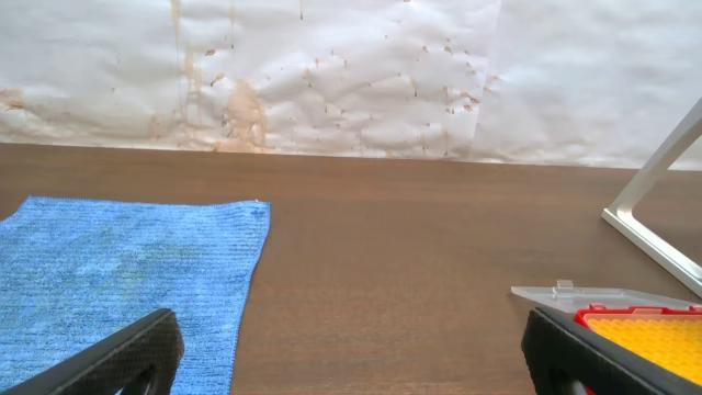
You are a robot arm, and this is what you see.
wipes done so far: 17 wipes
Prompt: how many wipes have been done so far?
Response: 17 wipes have been done so far.

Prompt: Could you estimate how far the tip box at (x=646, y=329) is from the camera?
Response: 26.7 centimeters.

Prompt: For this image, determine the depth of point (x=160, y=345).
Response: 9.1 centimeters.

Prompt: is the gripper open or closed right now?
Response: the gripper is open.

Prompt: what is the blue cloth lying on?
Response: the brown wooden surface

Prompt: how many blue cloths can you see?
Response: just one

